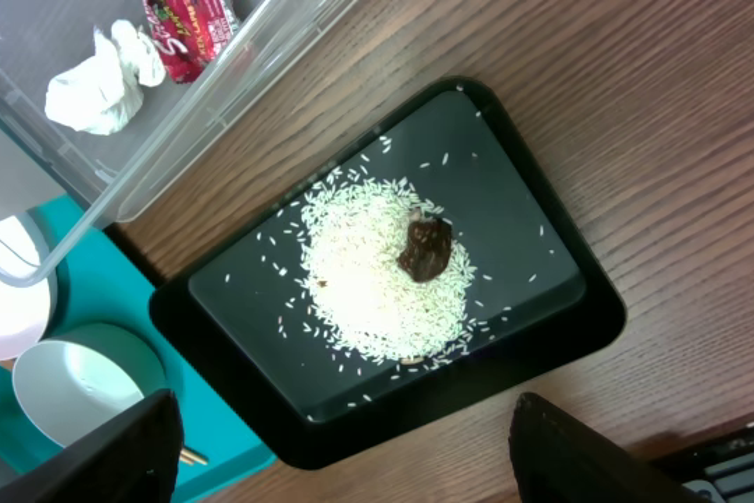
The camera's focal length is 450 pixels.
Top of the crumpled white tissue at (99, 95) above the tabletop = 2.0 inches
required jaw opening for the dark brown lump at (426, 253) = 1.1 inches
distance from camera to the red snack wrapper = 10.2 inches
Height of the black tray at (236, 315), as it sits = 1.3 inches
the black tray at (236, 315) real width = 7.5 inches
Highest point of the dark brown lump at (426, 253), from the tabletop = 1.0 inches
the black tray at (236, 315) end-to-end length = 10.7 inches
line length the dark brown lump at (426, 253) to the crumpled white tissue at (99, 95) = 8.4 inches
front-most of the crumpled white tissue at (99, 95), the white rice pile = the crumpled white tissue
